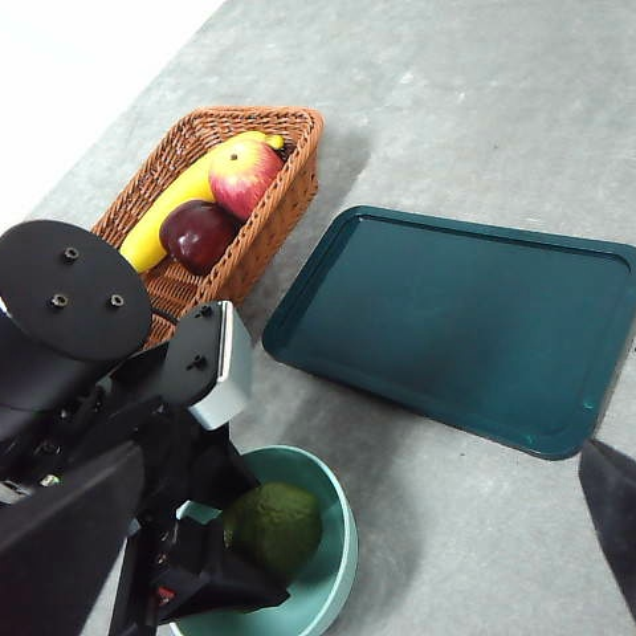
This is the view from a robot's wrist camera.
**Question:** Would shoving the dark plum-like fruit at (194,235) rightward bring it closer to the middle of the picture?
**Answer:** Yes

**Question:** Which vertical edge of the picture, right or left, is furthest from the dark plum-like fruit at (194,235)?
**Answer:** Right

